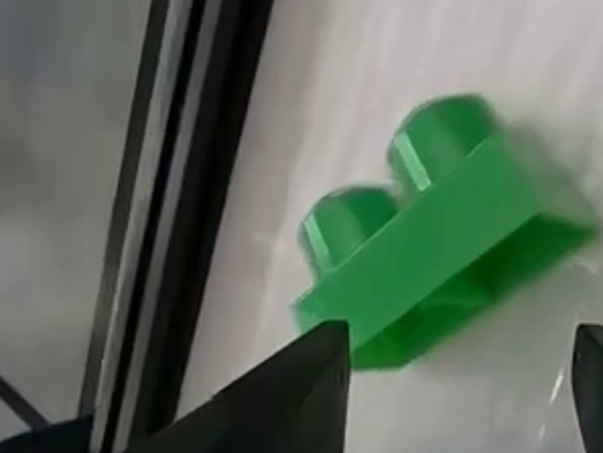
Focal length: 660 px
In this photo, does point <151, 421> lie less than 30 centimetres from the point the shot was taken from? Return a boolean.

True

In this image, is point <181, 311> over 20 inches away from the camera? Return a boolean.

False

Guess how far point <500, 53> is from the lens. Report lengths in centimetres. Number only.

15.2

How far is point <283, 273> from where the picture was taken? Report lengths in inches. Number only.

7.8

